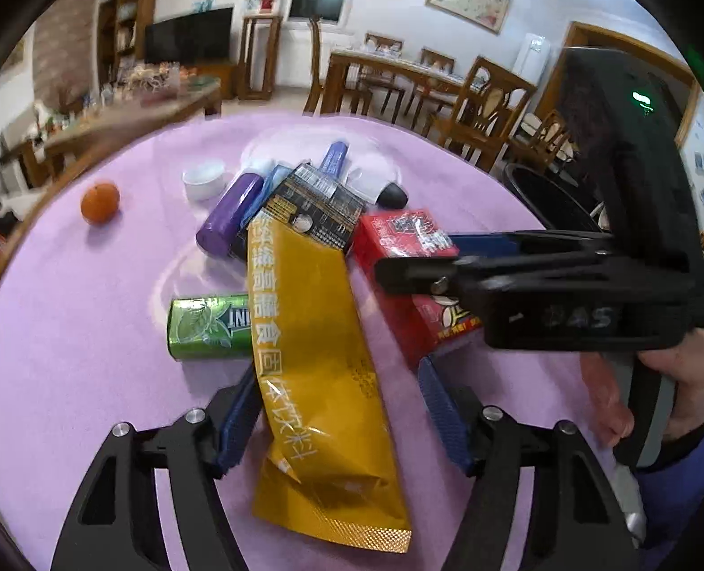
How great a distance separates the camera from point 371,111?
2.771 m

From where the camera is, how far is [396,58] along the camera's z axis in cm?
146.6

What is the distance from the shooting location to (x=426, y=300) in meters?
0.124

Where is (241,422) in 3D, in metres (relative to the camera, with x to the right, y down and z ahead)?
(-0.037, 0.045, 0.078)

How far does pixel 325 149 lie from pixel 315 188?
13.4 cm

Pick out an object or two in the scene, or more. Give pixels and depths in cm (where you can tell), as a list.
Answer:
- black bin (549, 199): 42.6 cm
- long yellow pouch (316, 365): 9.6 cm
- purple tube (227, 213): 14.0 cm
- carton (406, 235): 15.0 cm
- white cap (203, 177)
- purple tablecloth (84, 387)

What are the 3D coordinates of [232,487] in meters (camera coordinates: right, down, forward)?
(-0.051, 0.087, 0.086)

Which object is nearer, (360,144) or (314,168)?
(314,168)

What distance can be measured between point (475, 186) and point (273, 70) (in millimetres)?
3251

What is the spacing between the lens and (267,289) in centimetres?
9.3

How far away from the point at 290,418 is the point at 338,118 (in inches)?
15.24

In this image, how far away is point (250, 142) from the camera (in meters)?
0.257

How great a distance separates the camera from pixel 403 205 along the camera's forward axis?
22.5 cm

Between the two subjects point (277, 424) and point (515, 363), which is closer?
point (277, 424)

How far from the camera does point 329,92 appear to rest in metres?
1.556

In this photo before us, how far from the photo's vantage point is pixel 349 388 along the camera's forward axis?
0.327ft

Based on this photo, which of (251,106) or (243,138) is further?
(251,106)

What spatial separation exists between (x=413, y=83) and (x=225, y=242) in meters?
1.917
